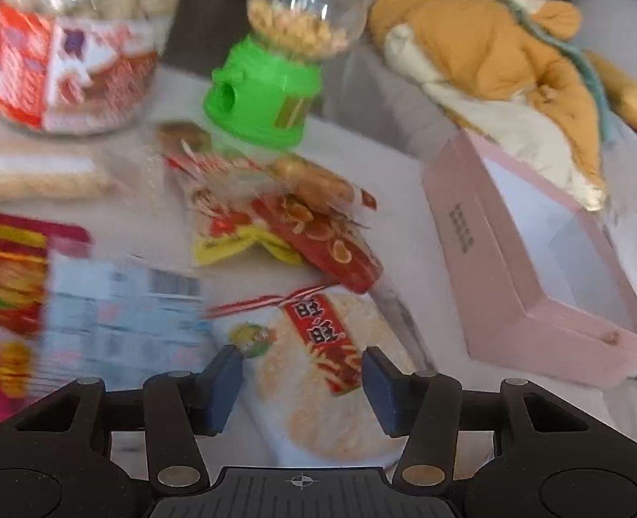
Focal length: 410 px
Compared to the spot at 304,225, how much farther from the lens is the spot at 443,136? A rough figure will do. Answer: 55 centimeters
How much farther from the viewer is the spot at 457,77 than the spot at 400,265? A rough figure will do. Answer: 58 centimeters
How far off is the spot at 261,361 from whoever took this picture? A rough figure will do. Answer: 17 centimeters
